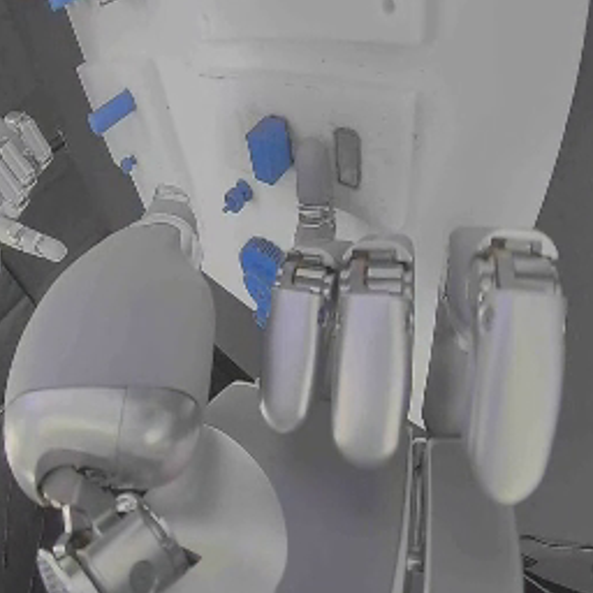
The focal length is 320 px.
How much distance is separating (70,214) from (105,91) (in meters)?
1.086

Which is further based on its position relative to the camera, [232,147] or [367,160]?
[232,147]

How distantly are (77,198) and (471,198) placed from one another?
4.394 feet

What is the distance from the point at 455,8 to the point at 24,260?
135.2cm

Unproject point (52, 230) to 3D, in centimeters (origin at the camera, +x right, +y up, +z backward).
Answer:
(-93.5, 16.4, -96.5)

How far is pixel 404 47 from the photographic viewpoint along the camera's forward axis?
92 millimetres

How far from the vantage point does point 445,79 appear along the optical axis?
0.301 feet

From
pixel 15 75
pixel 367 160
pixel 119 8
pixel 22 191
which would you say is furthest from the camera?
pixel 15 75

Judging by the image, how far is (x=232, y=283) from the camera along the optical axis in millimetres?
314

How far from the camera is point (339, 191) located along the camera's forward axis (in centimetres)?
14.4

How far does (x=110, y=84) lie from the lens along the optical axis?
211 mm

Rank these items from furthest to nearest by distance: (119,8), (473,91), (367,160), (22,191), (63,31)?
(63,31)
(22,191)
(119,8)
(367,160)
(473,91)

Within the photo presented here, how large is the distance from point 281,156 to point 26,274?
4.259ft

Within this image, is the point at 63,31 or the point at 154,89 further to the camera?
the point at 63,31

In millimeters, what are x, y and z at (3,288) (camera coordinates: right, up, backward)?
(-1080, -38, -858)

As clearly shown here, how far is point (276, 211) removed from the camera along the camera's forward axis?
19.9 centimetres

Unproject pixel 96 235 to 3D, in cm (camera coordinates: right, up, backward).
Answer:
(-83.3, 17.8, -113.1)

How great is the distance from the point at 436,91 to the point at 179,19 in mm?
142

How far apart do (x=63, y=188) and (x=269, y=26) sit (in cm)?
125.9

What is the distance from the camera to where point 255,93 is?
0.443 ft

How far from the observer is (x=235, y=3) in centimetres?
10.7

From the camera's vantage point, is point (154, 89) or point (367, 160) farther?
point (154, 89)

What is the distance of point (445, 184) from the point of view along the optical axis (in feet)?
0.385
